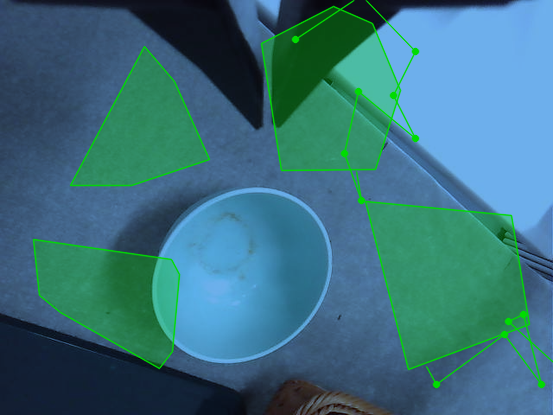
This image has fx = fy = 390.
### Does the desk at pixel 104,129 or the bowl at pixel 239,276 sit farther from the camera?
the bowl

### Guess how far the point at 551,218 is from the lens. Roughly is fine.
approximately 17 inches

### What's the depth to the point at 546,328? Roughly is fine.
approximately 19 inches

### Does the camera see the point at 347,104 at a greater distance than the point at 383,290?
no

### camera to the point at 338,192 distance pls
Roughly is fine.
approximately 13 inches

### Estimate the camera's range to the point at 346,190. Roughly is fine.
approximately 13 inches

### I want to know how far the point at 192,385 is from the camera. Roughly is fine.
approximately 12 inches

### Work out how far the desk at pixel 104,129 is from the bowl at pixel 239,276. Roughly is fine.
approximately 6 inches

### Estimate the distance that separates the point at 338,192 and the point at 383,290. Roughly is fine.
approximately 4 inches

